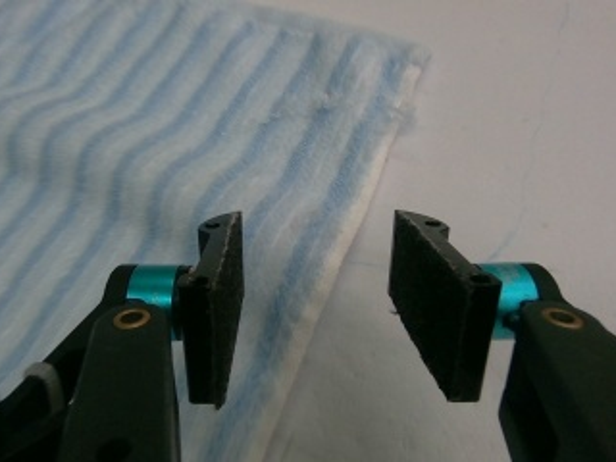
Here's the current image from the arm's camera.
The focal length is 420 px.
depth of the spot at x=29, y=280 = 0.143 metres
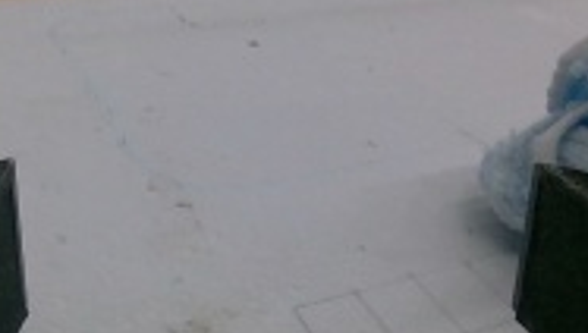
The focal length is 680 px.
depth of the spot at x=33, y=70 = 0.281 metres
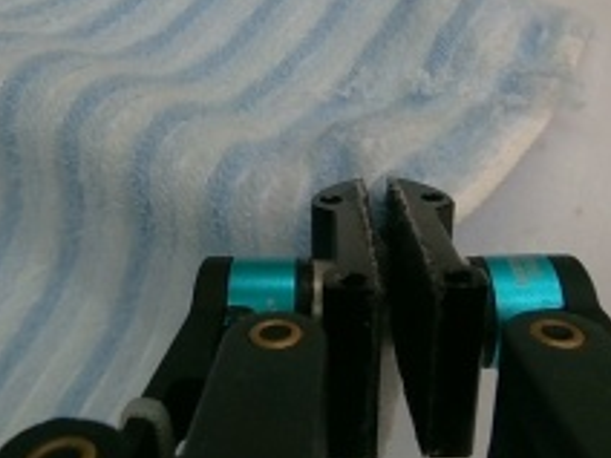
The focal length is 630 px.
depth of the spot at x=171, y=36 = 0.169 metres
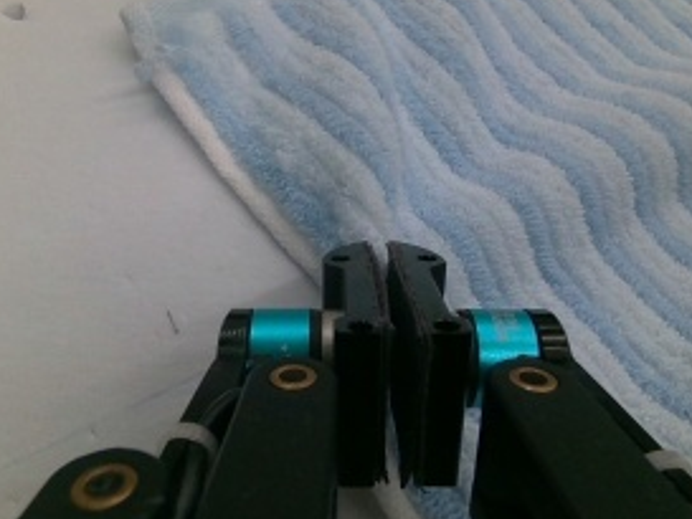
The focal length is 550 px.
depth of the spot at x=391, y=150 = 0.138 metres
